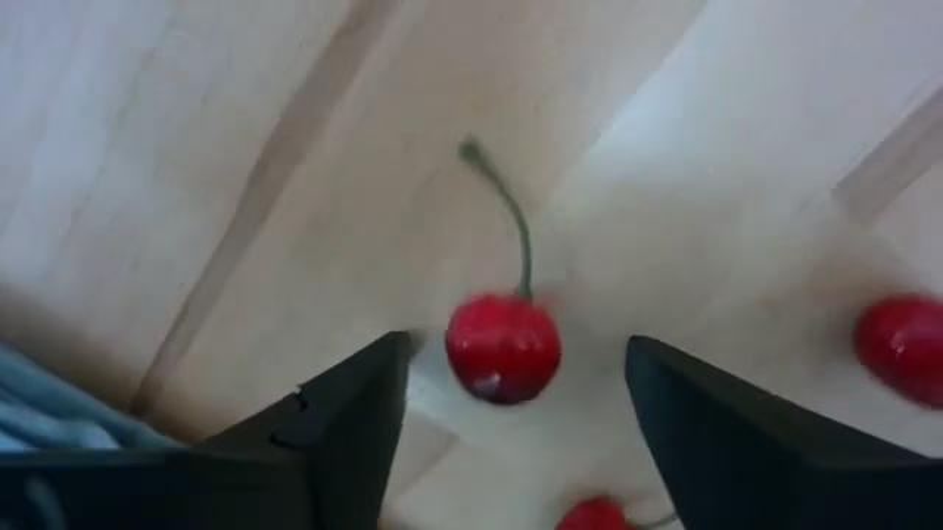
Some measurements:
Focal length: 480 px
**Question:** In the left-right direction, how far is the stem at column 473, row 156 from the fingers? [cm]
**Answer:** Something like 1.0 cm to the left.

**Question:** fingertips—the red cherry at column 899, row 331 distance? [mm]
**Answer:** Roughly 76 mm.

